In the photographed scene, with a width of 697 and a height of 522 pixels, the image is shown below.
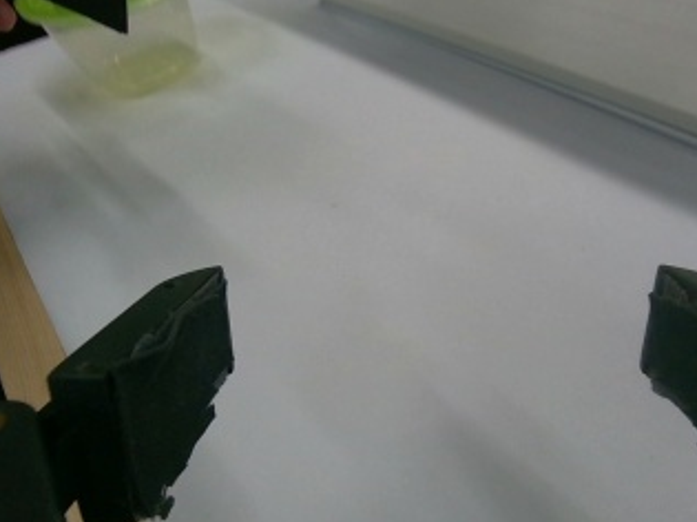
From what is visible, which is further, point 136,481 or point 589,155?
point 589,155

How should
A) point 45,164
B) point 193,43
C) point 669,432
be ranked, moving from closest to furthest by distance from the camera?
point 669,432 → point 45,164 → point 193,43

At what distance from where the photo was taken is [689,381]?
0.248 feet

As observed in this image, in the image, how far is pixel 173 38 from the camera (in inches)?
13.08

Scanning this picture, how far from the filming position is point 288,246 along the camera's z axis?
0.739 ft

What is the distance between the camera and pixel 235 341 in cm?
19.8

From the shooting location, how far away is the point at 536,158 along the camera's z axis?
23.1 centimetres

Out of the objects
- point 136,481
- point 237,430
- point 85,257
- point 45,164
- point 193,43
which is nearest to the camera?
point 136,481

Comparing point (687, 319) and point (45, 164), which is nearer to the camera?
point (687, 319)

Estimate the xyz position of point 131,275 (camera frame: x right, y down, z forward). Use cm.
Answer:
(-9.9, 0.7, 23.3)

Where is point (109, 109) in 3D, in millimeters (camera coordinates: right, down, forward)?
(-156, -100, 332)

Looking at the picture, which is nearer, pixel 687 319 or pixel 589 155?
pixel 687 319

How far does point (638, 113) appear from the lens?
228 mm

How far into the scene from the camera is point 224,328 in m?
0.090

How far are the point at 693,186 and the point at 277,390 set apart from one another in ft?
0.654

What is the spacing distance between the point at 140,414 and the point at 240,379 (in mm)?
124

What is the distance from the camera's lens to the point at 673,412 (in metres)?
0.147

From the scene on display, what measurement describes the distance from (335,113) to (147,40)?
0.139 meters

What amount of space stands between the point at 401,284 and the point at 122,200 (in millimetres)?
164

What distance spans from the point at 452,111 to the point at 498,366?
0.156 m

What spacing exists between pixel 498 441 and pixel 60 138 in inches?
12.35

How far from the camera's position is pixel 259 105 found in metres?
0.304

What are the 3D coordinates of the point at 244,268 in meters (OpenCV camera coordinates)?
(-0.046, 0.003, 0.222)
